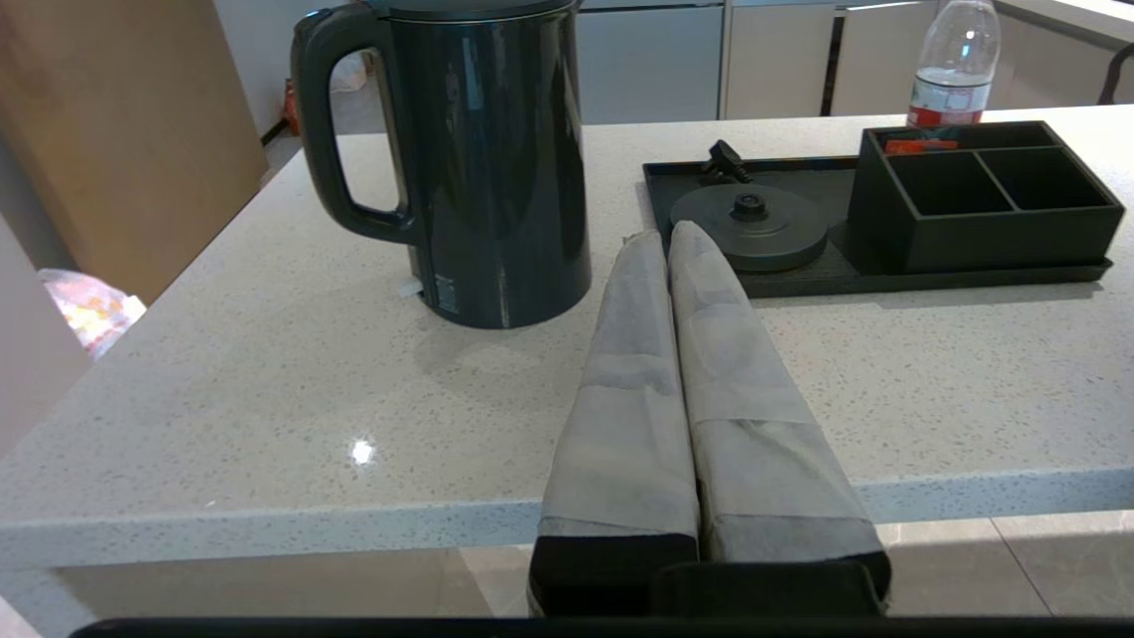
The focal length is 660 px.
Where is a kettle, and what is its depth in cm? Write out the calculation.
Location: (486, 150)
Edges: (307, 161), (581, 149)
Size in the image = √((581 - 307)² + (161 - 149)²) = 274 px
Real size ≈ 18.1 cm
Distance from the camera = focal length × real size / size in the image = 660 × 18.1 / 274 = 43.6 cm
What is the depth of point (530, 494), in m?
0.369
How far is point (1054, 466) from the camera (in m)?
0.380
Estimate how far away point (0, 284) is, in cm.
153.7
